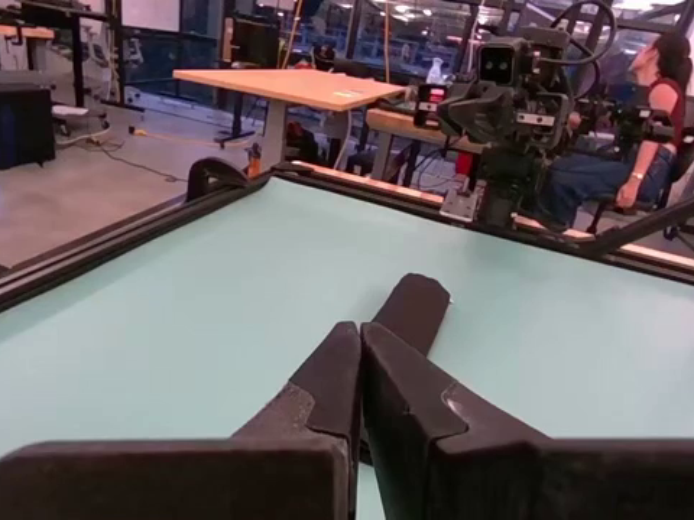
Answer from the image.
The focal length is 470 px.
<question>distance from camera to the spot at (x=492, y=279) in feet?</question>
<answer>Close to 1.9 feet.</answer>
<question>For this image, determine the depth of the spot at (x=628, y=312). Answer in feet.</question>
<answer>1.8 feet or so.</answer>
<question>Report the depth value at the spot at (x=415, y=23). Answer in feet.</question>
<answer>It's roughly 10.4 feet from the lens.</answer>
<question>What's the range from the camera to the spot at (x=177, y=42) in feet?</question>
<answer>12.2 feet, roughly.</answer>
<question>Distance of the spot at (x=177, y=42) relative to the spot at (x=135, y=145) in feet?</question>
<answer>approx 3.1 feet</answer>
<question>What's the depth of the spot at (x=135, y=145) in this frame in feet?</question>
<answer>11.4 feet, roughly.</answer>
